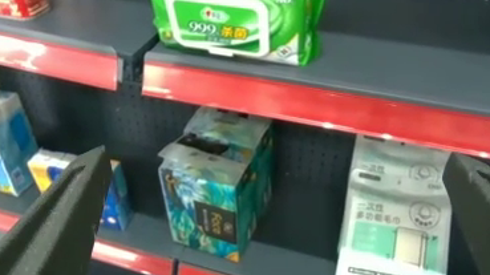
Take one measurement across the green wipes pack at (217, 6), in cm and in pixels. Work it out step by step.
Actual size ≈ 18.2 cm
Edges: (152, 4), (320, 11)
Size in pixels = √((320 - 152)² + (11 - 4)²) = 168 px
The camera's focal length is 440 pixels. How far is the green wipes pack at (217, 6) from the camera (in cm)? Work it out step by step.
Depth = focal length × actual size / size in pixels = 440 × 18.2 / 168 = 47.7 cm
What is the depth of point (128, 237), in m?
0.796
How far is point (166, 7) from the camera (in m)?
0.466
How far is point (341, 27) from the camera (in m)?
0.573
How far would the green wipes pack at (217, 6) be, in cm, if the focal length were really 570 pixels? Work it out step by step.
Depth = focal length × actual size / size in pixels = 570 × 18.2 / 168 = 61.8 cm
